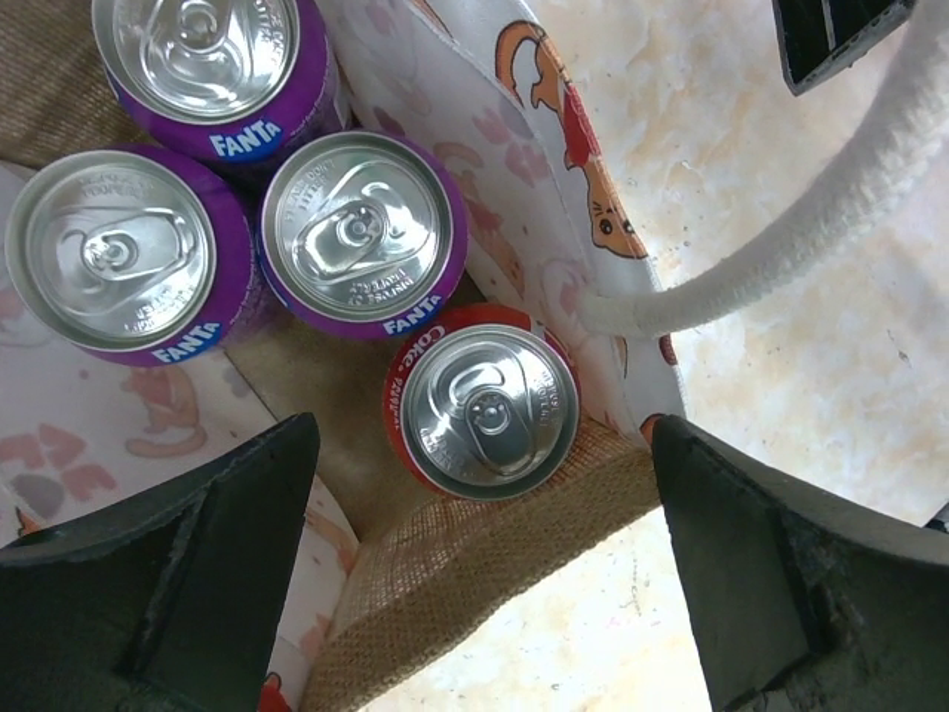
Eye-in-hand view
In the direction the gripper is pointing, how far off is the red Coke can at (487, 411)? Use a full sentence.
Measured along the approach axis, the fingertips are short of the red Coke can at (487, 411) by 17 mm.
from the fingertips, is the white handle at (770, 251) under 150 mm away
yes
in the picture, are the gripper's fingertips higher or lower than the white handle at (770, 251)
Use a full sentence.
The gripper's fingertips are lower in the picture.
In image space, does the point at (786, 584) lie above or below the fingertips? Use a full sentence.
The point at (786, 584) appears below the fingertips in the picture.
